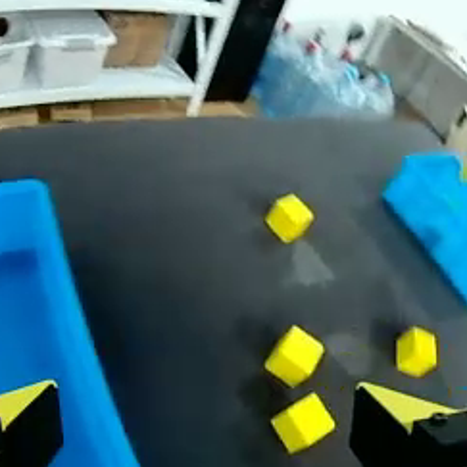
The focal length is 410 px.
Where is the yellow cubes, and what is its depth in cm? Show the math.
Position in the image: (293, 352)
Edge pixels: (281, 378), (310, 335)
Size in pixels = sqrt((310 - 281)^2 + (378 - 335)^2) = 52 px
Physical size: about 4.1 cm
Depth = focal length * physical size / size in pixels = 410 * 4.1 / 52 = 32.3 cm
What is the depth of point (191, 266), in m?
0.360
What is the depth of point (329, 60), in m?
1.848
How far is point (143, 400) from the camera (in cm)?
26.9
